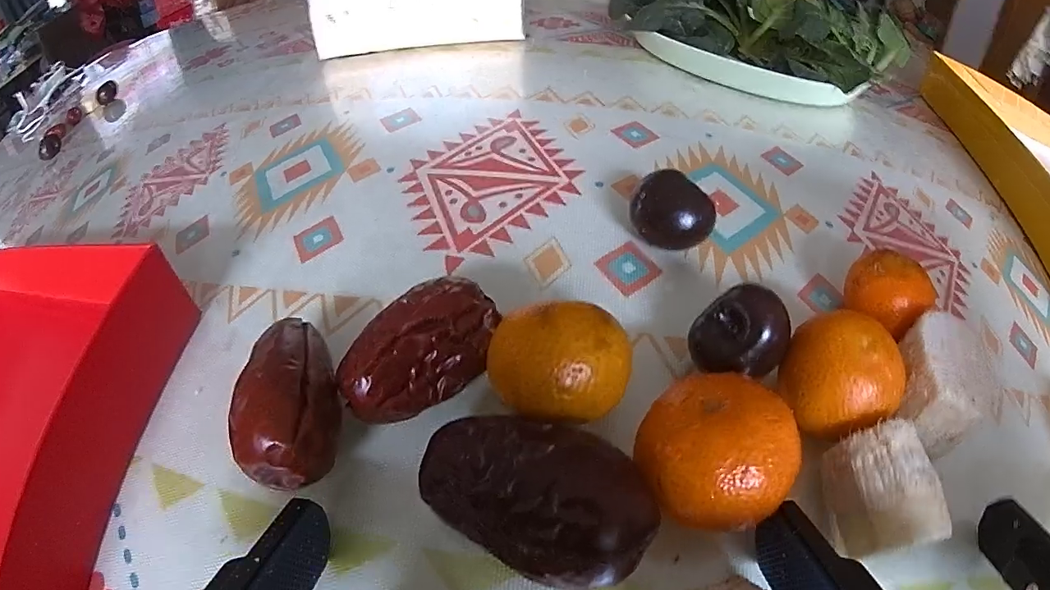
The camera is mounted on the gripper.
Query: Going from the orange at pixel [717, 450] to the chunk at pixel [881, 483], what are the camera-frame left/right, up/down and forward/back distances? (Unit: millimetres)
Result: right by 42mm, down by 10mm, back by 1mm
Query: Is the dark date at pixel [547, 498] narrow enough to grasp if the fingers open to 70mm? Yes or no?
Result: yes
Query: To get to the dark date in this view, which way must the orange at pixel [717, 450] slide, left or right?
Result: left
